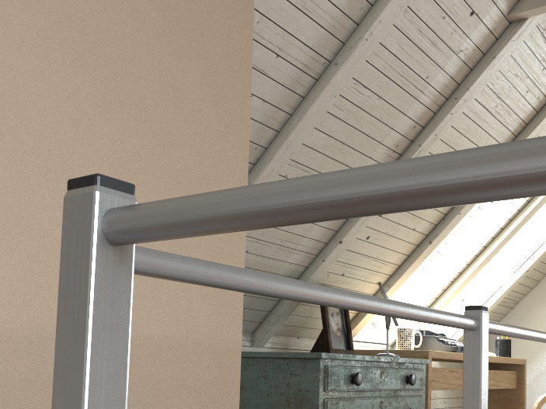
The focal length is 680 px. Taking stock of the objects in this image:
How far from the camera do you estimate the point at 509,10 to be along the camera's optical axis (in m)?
2.30

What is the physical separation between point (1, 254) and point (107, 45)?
1.44 ft

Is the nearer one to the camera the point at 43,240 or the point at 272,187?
the point at 272,187

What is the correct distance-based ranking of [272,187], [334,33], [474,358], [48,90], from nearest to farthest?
[272,187], [474,358], [48,90], [334,33]

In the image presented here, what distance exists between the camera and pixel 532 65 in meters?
2.59

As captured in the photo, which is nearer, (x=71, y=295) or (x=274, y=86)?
(x=71, y=295)

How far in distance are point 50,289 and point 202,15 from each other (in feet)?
2.24

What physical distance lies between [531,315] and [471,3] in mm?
2703

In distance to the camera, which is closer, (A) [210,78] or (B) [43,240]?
(B) [43,240]

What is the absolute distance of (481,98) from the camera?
8.36ft

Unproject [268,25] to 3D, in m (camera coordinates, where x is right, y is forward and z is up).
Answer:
(-0.01, 1.81, 0.44)

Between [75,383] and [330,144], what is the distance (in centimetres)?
189

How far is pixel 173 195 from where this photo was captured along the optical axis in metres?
1.38

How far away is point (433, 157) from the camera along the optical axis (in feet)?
0.97

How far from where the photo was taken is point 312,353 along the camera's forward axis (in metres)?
2.15

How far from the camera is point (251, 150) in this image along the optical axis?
2.07 m

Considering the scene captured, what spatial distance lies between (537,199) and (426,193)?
330 centimetres

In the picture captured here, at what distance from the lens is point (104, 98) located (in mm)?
1276

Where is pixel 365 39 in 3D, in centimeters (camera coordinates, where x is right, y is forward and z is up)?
(26, 197, 45)

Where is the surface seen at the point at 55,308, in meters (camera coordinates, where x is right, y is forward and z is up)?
(-0.36, 1.13, -0.17)

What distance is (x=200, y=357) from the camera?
137 cm

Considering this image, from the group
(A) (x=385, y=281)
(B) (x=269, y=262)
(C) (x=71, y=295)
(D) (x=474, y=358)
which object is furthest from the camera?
(A) (x=385, y=281)

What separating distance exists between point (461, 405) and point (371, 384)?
2290 millimetres
